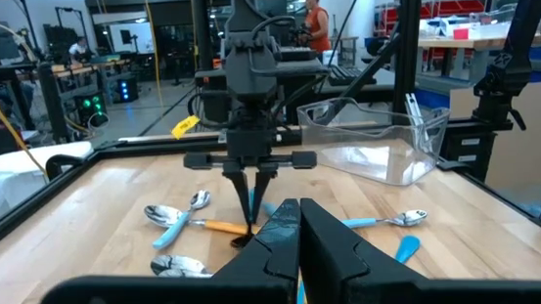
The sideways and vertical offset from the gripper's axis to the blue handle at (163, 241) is 14.3 cm left and 17.7 cm down.
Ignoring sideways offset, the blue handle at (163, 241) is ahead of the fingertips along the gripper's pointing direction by 24.6 cm.
